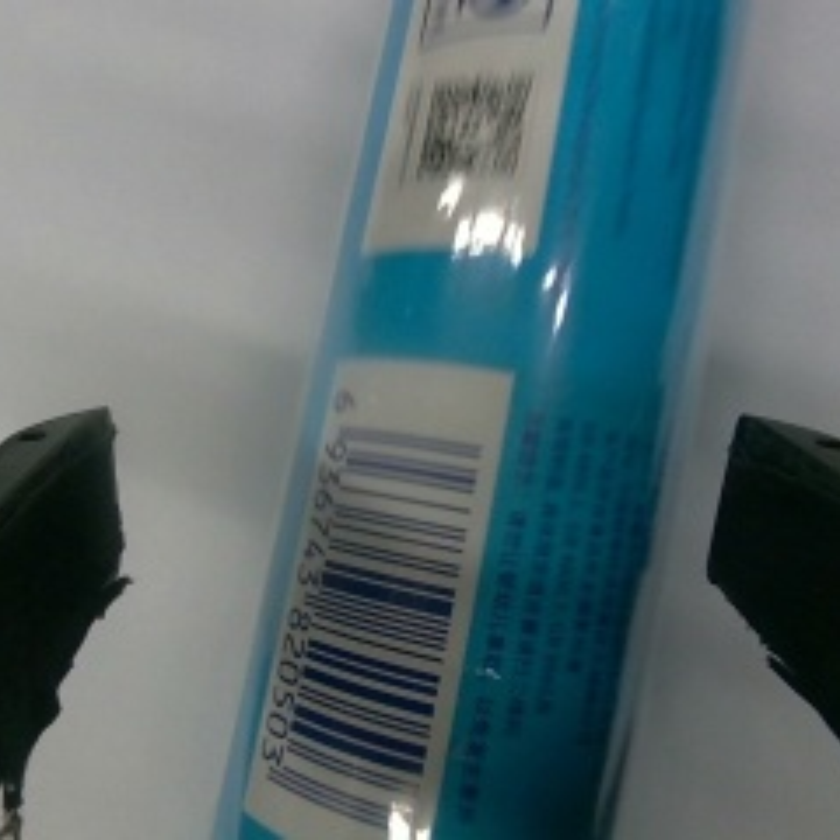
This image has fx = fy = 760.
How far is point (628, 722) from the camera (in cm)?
9.8
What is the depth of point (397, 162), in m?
0.107
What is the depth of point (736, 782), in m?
0.140
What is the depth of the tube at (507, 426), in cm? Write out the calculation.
Physical span ≈ 4.8 cm
Endpoints: (308, 391), (667, 455)
Span in the image = √((667 - 308)² + (455 - 391)²) = 365 px
Distance from the camera = focal length · physical span / span in the image = 760 · 4.8 / 365 = 10.0 cm
